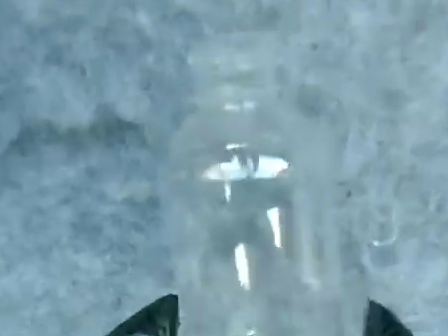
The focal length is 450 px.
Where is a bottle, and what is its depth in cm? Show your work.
Position in the image: (269, 271)
Endpoints: (175, 262), (354, 241)
Size in pixels = √((354 - 175)² + (262 - 241)²) = 180 px
Physical size ≈ 5.4 cm
Depth = focal length × physical size / size in pixels = 450 × 5.4 / 180 = 13.5 cm
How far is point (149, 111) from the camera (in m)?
0.120
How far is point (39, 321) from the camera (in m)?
0.144
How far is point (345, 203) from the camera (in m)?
0.129
